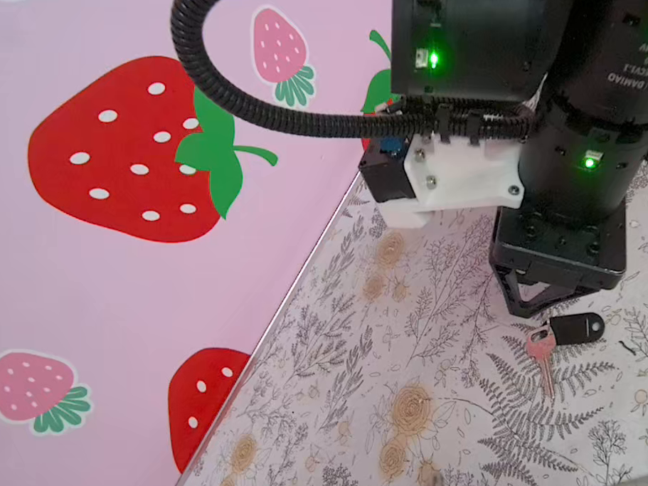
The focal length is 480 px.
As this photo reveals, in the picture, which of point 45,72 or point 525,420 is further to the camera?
point 45,72

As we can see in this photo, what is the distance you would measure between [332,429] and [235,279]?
224mm

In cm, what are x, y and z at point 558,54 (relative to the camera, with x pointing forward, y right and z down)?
(18.8, 9.6, -7.2)

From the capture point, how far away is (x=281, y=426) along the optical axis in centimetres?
51.0

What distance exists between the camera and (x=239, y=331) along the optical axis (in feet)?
2.044

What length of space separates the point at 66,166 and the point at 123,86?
0.284 feet

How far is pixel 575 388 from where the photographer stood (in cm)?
30.8

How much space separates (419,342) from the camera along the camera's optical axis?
429 millimetres

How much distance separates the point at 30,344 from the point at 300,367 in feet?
0.825

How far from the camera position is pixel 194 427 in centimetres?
61.9

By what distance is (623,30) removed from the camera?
16.1 centimetres

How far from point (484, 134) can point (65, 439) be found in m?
0.524

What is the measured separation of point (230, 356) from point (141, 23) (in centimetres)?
34.4

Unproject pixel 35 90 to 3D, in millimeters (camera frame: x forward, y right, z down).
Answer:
(485, -236, -117)

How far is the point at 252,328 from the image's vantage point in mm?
631

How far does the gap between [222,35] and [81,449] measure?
0.434 m

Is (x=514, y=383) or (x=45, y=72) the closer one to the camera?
(x=514, y=383)

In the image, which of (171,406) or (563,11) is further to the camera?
(171,406)

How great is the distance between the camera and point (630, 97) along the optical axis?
17.4cm

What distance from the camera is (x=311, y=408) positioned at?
48.9cm

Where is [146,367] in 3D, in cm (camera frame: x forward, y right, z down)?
(57.7, -19.0, 13.4)

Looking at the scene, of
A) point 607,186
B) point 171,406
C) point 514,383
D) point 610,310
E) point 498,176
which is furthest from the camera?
point 171,406

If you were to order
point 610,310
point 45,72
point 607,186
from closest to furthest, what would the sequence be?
point 607,186
point 610,310
point 45,72
